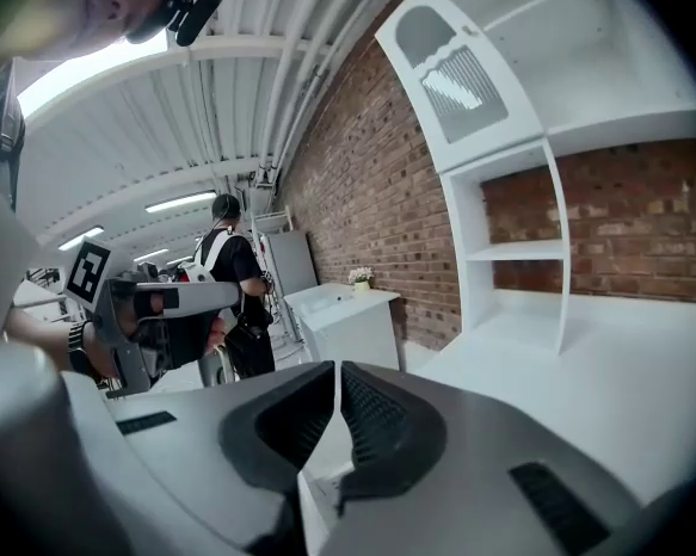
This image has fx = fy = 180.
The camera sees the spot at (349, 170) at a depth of 1.226 m.
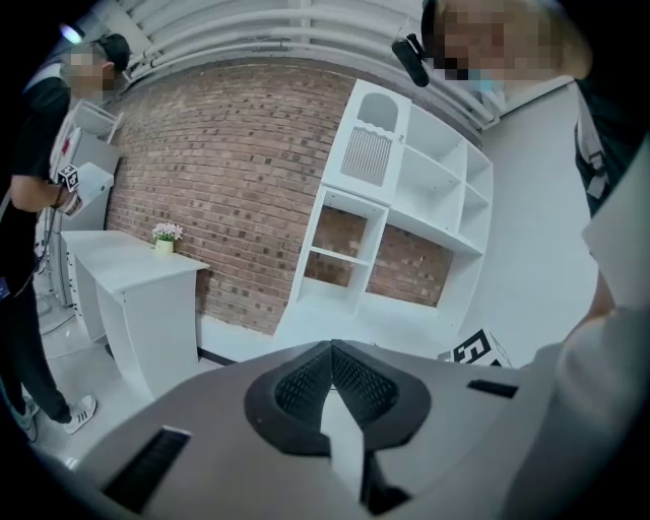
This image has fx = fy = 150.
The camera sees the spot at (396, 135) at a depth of 0.528 m.
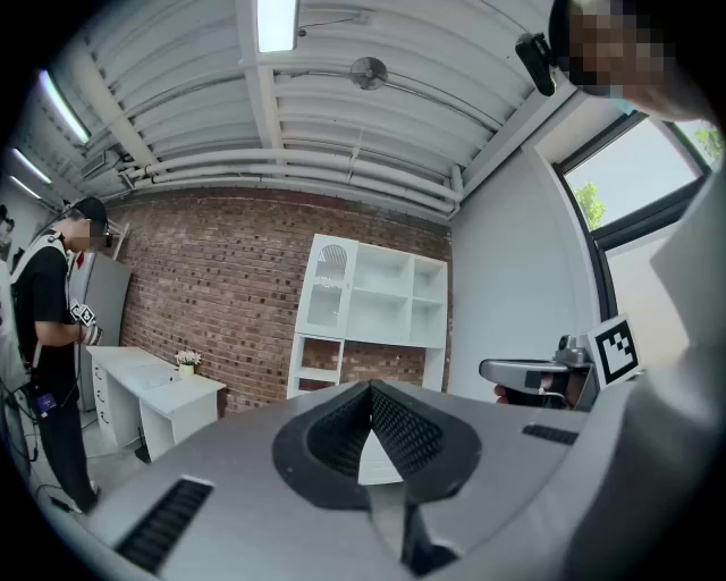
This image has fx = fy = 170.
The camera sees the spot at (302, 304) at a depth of 0.969 m.
